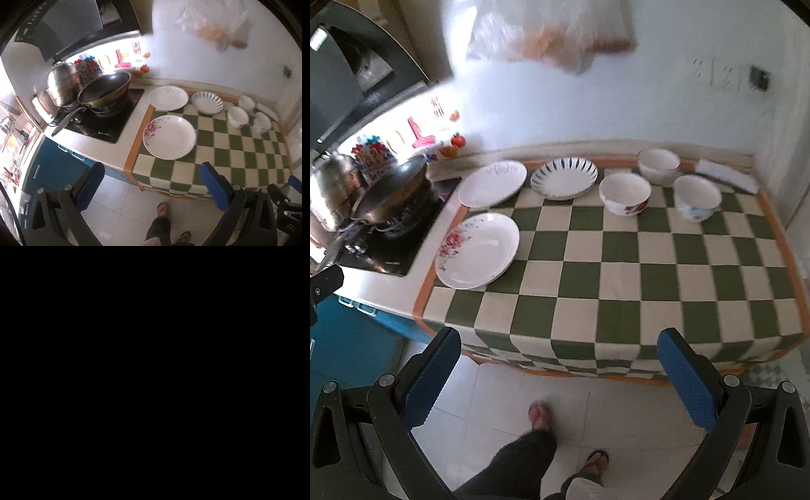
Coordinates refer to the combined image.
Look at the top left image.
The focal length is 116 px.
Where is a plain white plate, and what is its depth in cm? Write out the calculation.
Position in the image: (168, 98)
Edges: (148, 101), (188, 95)
Span in the image = √((188 − 148)² + (101 − 95)²) = 40 px
Real span ≈ 21.1 cm
Depth = focal length × real span ÷ span in the image = 116 × 21.1 ÷ 40 = 61.2 cm
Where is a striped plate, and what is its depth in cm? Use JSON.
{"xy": [207, 102], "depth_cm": 56.6}
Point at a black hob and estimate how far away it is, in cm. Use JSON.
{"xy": [105, 121], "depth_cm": 56.5}
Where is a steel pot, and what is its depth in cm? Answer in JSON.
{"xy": [62, 83], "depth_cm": 51.1}
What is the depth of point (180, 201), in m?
0.905
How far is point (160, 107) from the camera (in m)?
0.580
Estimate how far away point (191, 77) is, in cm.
61.3
